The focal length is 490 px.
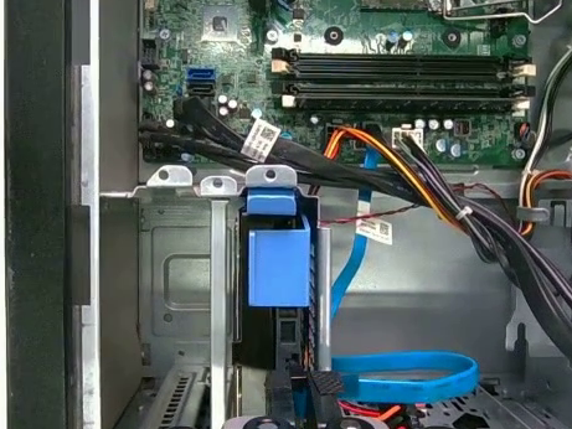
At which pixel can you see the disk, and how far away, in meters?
(274, 260), 0.169 meters

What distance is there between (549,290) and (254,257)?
0.143 meters

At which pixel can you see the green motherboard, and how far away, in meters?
(371, 39), 0.310 meters

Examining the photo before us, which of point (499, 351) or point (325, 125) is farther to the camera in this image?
point (499, 351)

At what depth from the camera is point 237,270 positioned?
17.5 cm

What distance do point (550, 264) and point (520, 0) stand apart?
167 mm

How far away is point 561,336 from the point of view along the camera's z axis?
21.3cm

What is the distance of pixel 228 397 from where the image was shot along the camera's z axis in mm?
174

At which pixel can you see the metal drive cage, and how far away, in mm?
(179, 274), 318 mm

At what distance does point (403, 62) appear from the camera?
30.4cm

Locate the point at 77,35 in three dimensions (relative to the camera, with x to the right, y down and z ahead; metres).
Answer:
(-0.066, -0.057, 0.152)

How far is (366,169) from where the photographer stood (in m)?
0.263

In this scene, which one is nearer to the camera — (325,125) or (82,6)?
(82,6)

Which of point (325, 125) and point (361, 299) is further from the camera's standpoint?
point (361, 299)

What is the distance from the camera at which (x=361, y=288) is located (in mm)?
333

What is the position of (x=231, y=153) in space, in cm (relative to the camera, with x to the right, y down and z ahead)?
(-2.8, -3.1, 24.8)

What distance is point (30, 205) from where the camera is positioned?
147 millimetres

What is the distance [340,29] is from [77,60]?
0.646 feet

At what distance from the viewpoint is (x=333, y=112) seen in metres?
0.304

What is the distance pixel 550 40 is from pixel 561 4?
3.7 centimetres
